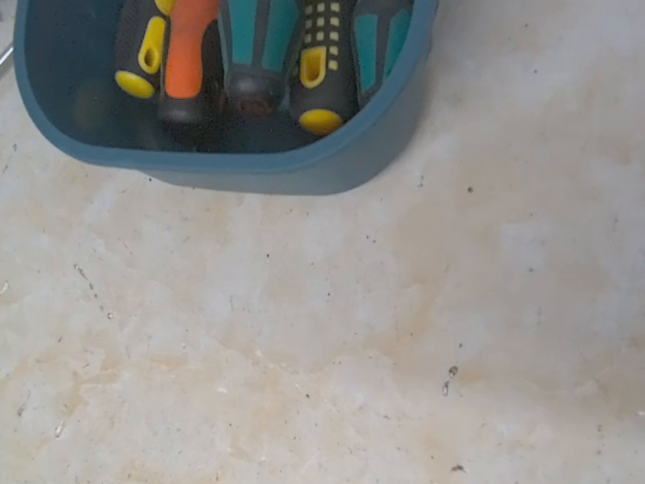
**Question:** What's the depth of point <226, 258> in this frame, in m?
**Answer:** Its depth is about 0.271 metres.

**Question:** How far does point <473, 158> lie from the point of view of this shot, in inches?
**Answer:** 9.7 inches, roughly.

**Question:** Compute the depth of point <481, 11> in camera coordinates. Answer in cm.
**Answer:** The depth is 25.7 centimetres.

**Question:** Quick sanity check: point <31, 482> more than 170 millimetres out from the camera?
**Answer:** Yep.

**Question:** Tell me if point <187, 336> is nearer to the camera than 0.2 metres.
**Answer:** Nope.

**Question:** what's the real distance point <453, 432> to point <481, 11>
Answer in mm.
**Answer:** It comes to 160 millimetres.

